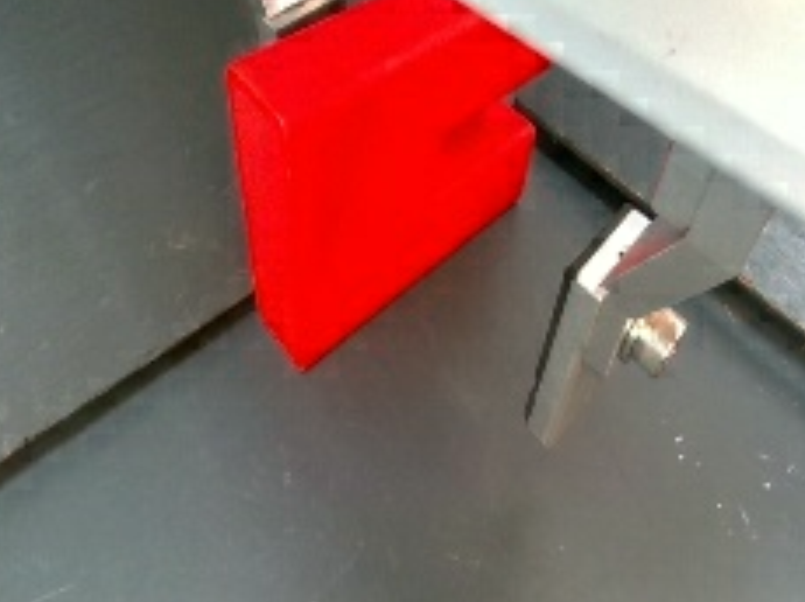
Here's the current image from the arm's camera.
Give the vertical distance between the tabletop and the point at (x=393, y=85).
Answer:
0.058 meters
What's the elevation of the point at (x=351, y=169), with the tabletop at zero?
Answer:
0.046 meters
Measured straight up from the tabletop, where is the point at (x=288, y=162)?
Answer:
0.055 meters
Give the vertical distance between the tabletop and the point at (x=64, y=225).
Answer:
0.032 meters
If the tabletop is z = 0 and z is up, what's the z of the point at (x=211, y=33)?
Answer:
0.048 meters
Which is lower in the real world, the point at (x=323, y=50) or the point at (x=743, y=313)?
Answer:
The point at (x=743, y=313)
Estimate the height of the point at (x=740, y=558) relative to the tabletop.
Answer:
0.000 meters
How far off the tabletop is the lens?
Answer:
0.129 meters
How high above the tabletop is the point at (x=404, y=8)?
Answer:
0.063 meters
